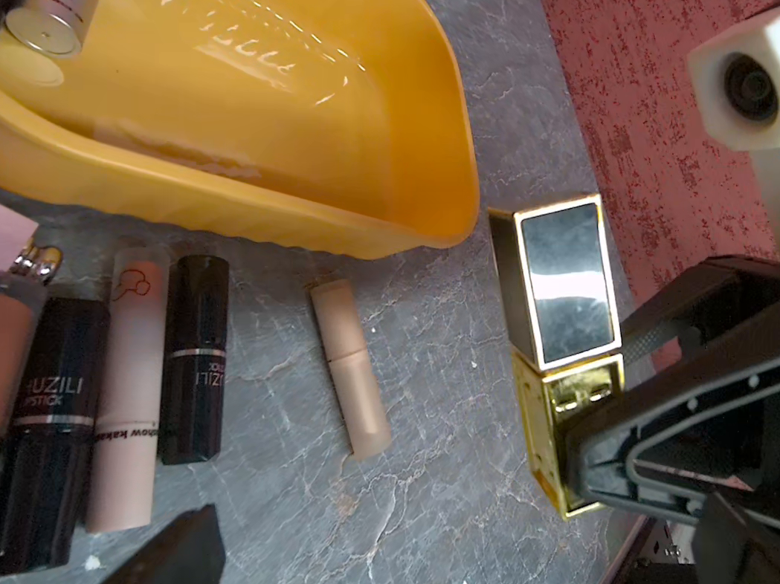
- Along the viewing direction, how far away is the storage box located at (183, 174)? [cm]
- Looks like 16.0 cm.
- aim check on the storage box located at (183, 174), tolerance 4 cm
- no
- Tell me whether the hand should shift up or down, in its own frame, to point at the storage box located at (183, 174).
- The gripper should go up.
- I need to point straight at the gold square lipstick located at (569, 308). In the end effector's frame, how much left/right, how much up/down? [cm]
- Shift 2.7 cm right and 2.1 cm up.
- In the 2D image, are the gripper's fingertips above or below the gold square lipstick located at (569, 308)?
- The gripper's fingertips appear below the gold square lipstick located at (569, 308) in the 2D image.
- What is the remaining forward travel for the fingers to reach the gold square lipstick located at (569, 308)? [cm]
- Close to 3.9 cm.
